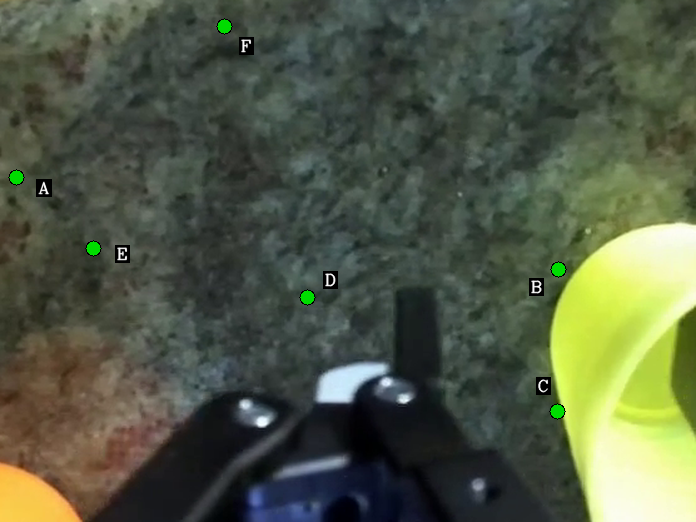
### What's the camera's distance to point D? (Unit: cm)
Approximately 23.1 cm.

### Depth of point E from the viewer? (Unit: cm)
That's 22.9 cm.

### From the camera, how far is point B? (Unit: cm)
Approximately 22.8 cm.

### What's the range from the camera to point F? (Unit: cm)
About 21.8 cm from the camera.

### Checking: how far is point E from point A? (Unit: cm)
Around 2.5 cm.

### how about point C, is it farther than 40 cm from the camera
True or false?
false

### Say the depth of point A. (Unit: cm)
Roughly 22.5 cm.

